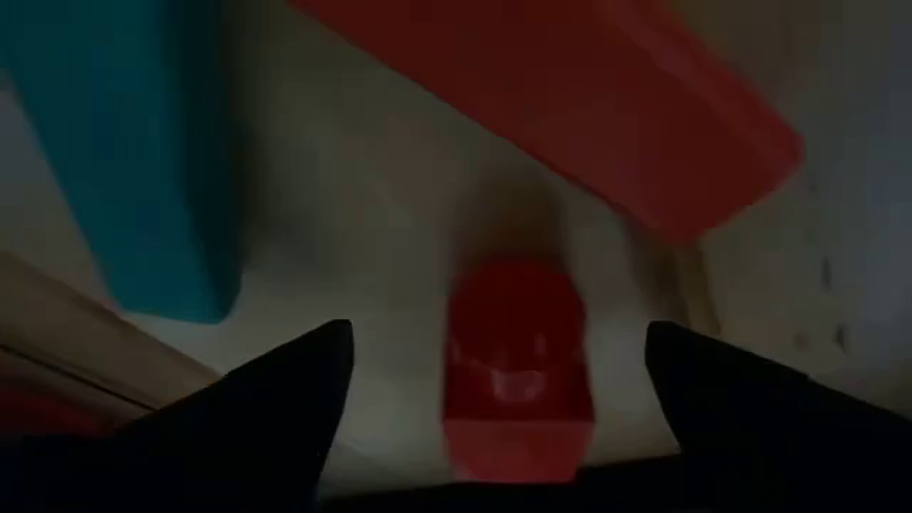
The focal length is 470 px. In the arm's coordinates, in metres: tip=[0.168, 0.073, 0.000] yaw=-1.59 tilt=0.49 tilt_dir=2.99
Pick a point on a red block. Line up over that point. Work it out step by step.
Red block: at (517, 399)
Going straight down, the gripper lands at: (504, 338)
Gap right in the picture ~ 0.002 m
Gap up in the picture ~ 0.007 m (measured in the arm's xy plane; from this camera angle, the point appears below the landing spot)
Picture right, in the arm's axes = (cos(yaw), sin(yaw)) = (cos(-1.59), sin(-1.59)) = (-0.019, -1.000)
Picture up, in the arm's axes = (-sin(yaw), cos(yaw)) = (1.000, -0.019)
Move = gap right * picture right + gap up * picture up = 0.002 * (-0.019, -1.000) + 0.007 * (1.000, -0.019) = (0.007, -0.002) m
Target = tip + move = (0.168, 0.073) + (0.007, -0.002) = (0.175, 0.071) m
Distance to move = sqrt(0.007**2 + (-0.002)**2) = 0.007 m
Lined up already (within 0.02 m)? 0.007 < 0.02, so yes
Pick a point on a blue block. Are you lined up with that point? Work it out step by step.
Blue block: at (111, 61)
Going straight down, the gripper lands at: (504, 338)
Gap right in the picture ~ -0.054 m
Gap up in the picture ~ 0.067 m
Picture right, in the arm's axes = (cos(yaw), sin(yaw)) = (cos(-1.59), sin(-1.59)) = (-0.019, -1.000)
Picture up, in the arm's axes = (-sin(yaw), cos(yaw)) = (1.000, -0.019)
Move = gap right * picture right + gap up * picture up = -0.054 * (-0.019, -1.000) + 0.067 * (1.000, -0.019) = (0.068, 0.053) m
Target = tip + move = (0.168, 0.073) + (0.068, 0.053) = (0.236, 0.126) m
Distance to move = sqrt(0.068**2 + 0.053**2) = 0.086 m
Lined up (within 0.02 m)? 0.086 >= 0.02, so no
